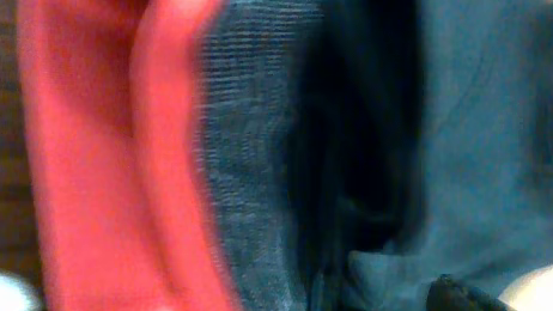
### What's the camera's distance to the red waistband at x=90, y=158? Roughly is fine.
8 cm

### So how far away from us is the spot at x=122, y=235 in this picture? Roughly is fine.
8 cm

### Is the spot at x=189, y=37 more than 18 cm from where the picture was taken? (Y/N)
N

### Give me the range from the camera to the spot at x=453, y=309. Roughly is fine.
8 cm

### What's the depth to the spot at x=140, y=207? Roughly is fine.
8 cm

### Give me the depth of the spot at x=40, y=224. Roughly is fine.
8 cm

